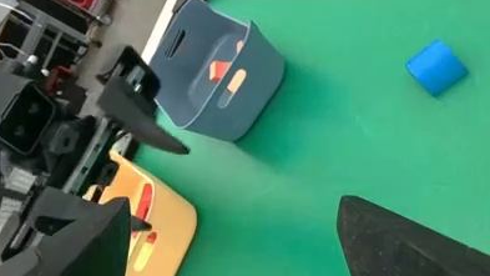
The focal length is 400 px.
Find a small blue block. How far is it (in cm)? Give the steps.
Pixel: (437, 68)
Endpoints: (422, 49), (450, 86)
Apparent span = √((450 − 422)² + (86 − 49)²) = 46 px
Real span ≈ 3.5 cm
Distance from the camera = focal length × real span ÷ apparent span = 400 × 3.5 ÷ 46 = 30.4 cm
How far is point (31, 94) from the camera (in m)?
0.271
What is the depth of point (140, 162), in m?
0.674
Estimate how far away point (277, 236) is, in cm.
38.8
